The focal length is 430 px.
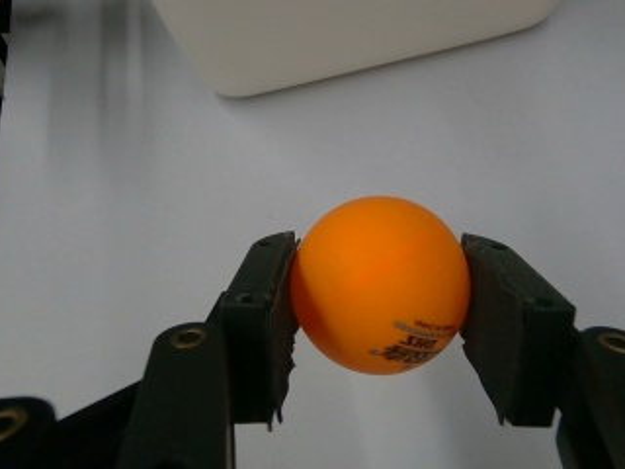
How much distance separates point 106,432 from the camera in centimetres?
6.4

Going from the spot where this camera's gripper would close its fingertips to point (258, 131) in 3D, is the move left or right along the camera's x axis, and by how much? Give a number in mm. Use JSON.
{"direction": "left", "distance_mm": 49}

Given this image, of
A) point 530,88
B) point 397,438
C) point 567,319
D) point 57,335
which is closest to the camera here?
point 567,319

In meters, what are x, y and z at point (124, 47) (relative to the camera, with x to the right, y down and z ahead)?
(-0.140, -0.140, 0.324)

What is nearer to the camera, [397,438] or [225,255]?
[397,438]

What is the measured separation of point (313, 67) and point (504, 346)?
0.23m

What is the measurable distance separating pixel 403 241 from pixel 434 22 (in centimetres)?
22.4

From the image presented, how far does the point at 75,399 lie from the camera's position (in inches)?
8.63

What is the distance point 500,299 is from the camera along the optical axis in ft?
0.24

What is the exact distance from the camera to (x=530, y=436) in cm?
18.4

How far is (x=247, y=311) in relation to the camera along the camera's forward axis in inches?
2.64

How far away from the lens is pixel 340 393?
7.98 inches

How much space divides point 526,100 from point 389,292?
0.24 meters

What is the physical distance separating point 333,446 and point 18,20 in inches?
15.58

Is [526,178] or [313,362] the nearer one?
[313,362]

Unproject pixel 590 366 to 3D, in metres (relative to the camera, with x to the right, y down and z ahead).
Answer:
(0.040, 0.019, 0.059)

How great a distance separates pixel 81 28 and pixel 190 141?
0.15m

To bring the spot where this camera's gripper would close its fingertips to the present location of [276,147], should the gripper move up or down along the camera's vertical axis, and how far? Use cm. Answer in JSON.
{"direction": "up", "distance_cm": 6.1}

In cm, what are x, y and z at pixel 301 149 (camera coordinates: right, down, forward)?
(-0.6, -5.3, 26.5)

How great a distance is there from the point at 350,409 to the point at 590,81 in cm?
24.7

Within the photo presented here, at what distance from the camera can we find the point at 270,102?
284 mm

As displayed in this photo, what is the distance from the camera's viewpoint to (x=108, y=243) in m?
0.26

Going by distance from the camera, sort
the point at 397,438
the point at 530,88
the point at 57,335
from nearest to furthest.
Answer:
the point at 397,438
the point at 57,335
the point at 530,88

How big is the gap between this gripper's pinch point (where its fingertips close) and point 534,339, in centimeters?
5.1

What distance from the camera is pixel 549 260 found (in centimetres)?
21.5

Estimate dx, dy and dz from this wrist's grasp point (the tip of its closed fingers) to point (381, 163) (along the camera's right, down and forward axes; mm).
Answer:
(27, -49, 141)

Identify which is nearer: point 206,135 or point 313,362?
point 313,362
